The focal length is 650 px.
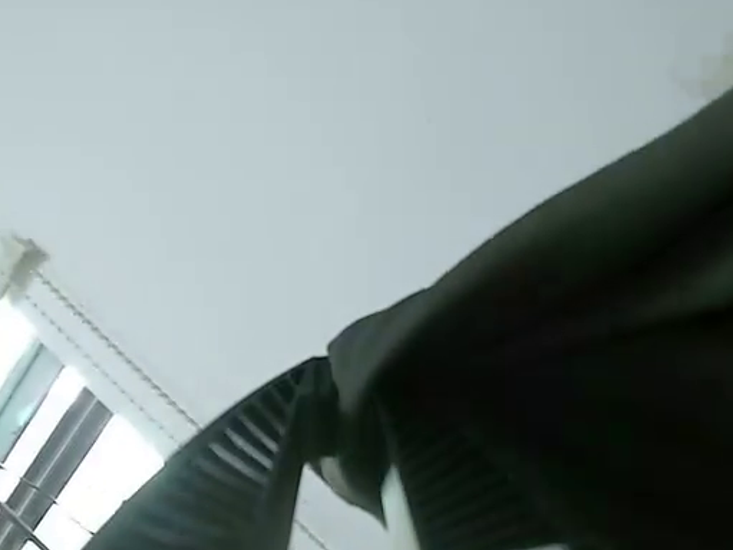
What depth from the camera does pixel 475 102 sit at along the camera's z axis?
19.55 inches

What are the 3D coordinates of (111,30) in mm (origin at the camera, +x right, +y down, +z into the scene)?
(-227, -217, 578)

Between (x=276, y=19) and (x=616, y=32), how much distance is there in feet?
0.868

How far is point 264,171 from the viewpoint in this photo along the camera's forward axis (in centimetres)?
56.4

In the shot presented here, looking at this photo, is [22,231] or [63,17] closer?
[63,17]

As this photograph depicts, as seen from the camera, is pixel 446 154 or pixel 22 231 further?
pixel 22 231

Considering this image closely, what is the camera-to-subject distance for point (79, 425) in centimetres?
130.0

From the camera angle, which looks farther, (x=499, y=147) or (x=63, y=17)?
(x=63, y=17)

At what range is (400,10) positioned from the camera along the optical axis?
0.498 m

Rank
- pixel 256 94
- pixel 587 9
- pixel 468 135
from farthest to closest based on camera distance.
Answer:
pixel 256 94 → pixel 468 135 → pixel 587 9

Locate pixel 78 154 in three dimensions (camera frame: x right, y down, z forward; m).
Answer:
(-0.274, -0.115, 0.620)

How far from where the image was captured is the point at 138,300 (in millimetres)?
637

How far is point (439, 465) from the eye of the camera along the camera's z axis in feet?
0.328

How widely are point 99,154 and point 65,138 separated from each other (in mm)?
40

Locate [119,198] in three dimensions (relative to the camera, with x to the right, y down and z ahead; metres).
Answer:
(-0.234, -0.072, 0.617)

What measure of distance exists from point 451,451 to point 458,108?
43.3cm

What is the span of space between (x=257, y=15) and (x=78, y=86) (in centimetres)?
19.4

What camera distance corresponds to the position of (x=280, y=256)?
0.578 metres

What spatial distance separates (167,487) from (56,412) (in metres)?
1.357

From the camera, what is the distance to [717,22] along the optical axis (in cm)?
43.4

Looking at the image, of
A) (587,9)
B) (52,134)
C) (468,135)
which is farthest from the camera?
(52,134)

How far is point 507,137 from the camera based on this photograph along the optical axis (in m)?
0.495

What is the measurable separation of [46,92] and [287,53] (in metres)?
0.250
